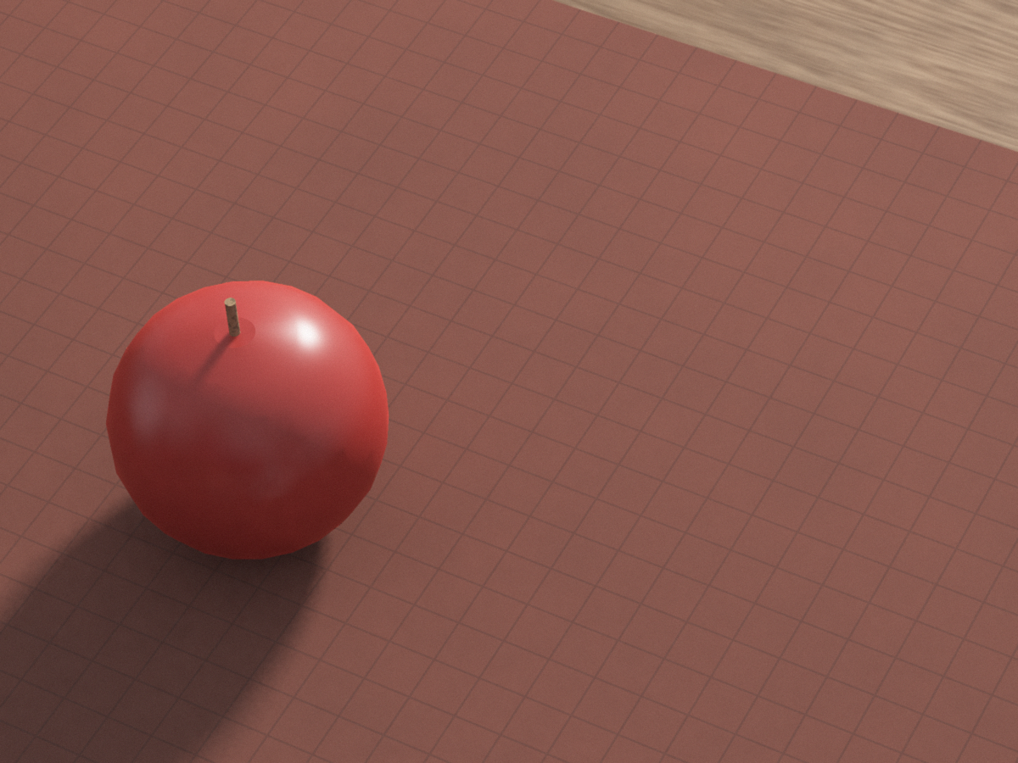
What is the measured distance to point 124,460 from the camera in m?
0.738

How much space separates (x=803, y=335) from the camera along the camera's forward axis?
0.805 metres

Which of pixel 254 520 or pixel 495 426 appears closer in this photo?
pixel 254 520

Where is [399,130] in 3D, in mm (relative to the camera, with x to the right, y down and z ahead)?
(-29, -66, 858)

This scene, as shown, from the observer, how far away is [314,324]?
0.738 m

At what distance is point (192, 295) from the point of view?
747 millimetres

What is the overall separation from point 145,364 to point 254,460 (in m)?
0.035

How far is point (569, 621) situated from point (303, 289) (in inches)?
4.95

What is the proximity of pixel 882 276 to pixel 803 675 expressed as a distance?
126mm

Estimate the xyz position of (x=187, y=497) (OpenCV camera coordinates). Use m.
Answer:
(-0.072, 0.026, 0.729)

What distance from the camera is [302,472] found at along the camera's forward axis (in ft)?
2.385

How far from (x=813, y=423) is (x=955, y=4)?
1.316 metres

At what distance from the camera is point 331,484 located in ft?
2.405

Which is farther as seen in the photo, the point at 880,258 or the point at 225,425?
the point at 880,258

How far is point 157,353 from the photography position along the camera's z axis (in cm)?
73.4

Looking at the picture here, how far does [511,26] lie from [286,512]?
204mm

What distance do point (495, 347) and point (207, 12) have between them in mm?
149

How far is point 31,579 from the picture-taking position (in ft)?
2.505

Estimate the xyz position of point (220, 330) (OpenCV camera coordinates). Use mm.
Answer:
(-65, -12, 732)

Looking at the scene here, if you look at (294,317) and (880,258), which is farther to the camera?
(880,258)

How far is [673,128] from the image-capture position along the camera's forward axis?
2.805ft
